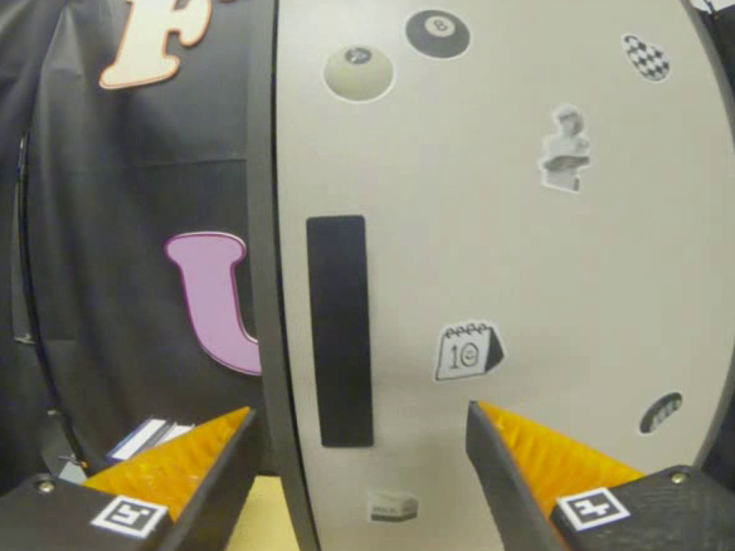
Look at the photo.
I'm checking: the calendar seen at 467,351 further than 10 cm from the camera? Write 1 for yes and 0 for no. 1
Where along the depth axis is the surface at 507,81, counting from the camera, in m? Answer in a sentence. From the lens, the surface at 507,81 is about 0.22 m away.
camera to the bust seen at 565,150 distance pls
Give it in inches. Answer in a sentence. The bust seen at 565,150 appears at a camera distance of 9 in.
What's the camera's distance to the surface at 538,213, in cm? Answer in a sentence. In this image, the depth of the surface at 538,213 is roughly 23 cm.
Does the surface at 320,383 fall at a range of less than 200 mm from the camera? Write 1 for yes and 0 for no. 0
